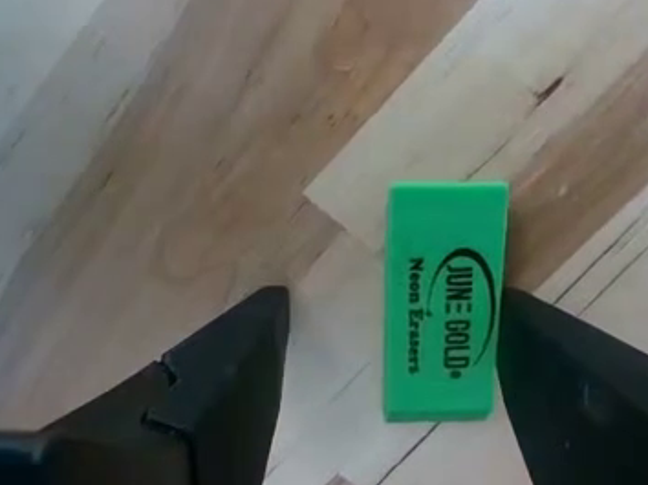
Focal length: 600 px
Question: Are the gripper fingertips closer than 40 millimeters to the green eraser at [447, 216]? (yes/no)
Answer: yes

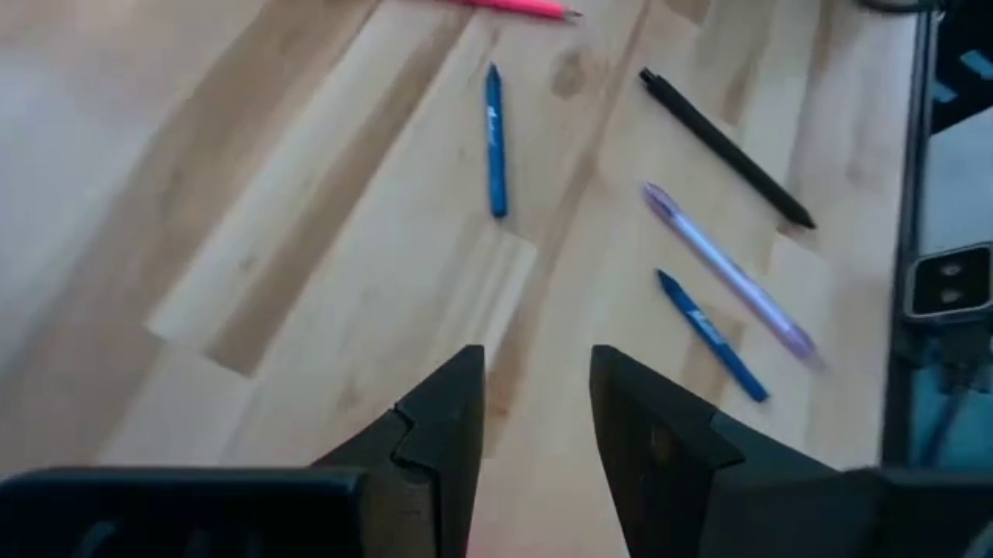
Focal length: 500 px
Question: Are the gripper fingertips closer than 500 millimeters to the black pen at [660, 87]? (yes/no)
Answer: yes

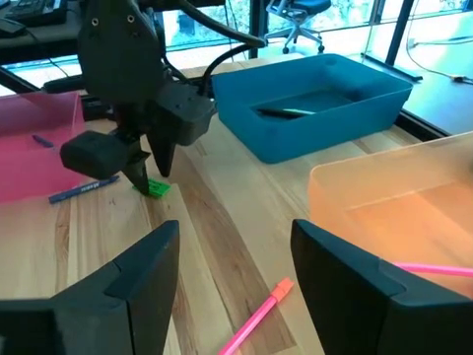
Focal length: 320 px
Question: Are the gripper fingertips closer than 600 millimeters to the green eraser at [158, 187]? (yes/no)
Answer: yes

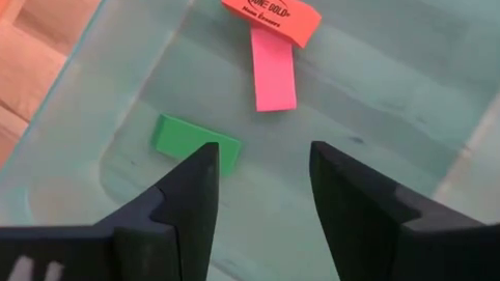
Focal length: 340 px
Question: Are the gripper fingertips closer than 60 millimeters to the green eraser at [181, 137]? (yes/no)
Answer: no

